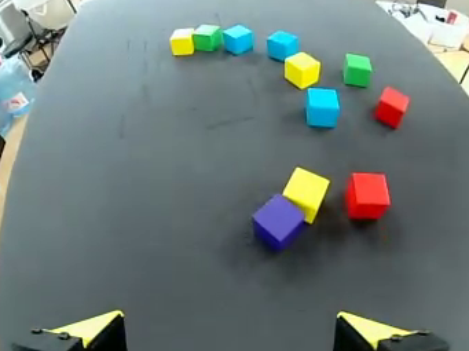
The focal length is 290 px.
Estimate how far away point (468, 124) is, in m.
0.28
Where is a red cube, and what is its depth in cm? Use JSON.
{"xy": [367, 198], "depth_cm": 21.7}
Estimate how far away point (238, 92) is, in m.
0.33
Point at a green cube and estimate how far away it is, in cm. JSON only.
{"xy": [358, 66], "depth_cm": 29.1}
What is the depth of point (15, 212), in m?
0.29
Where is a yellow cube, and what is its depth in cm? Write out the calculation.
Position in the image: (306, 187)
Edges: (287, 186), (320, 202)
Span in the image = √((320 − 287)² + (202 − 186)²) = 37 px
Actual span ≈ 3.0 cm
Depth = focal length × actual span ÷ span in the image = 290 × 3.0 ÷ 37 = 23.5 cm
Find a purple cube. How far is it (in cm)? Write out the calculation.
Position in the image: (278, 219)
Edges: (262, 206), (293, 237)
Span in the image = √((293 − 262)² + (237 − 206)²) = 44 px
Actual span ≈ 3.4 cm
Depth = focal length × actual span ÷ span in the image = 290 × 3.4 ÷ 44 = 22.4 cm
